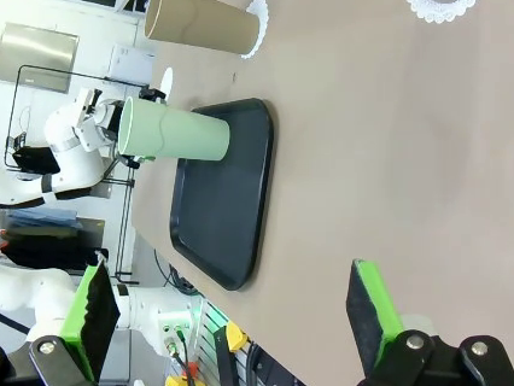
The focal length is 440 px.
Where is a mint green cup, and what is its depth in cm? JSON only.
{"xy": [153, 128], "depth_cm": 61.0}
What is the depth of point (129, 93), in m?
4.492
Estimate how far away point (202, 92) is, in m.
0.819
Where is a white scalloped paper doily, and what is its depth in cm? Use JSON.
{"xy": [434, 12], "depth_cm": 33.0}
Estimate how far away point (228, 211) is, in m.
0.629
